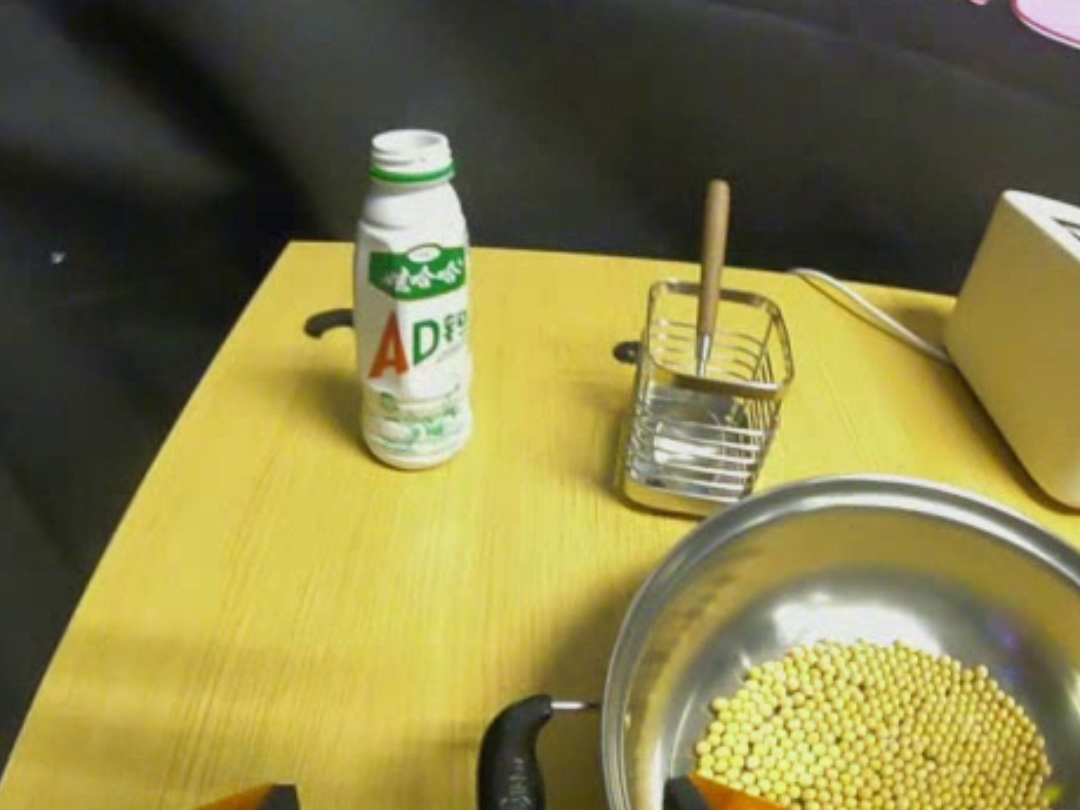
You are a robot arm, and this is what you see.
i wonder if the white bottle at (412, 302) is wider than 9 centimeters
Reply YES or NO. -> NO
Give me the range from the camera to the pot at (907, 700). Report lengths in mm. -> 307
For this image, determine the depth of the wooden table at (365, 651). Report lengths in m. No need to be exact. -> 0.33
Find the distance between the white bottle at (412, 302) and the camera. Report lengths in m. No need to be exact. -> 0.35
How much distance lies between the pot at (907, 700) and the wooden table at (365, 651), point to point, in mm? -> 258
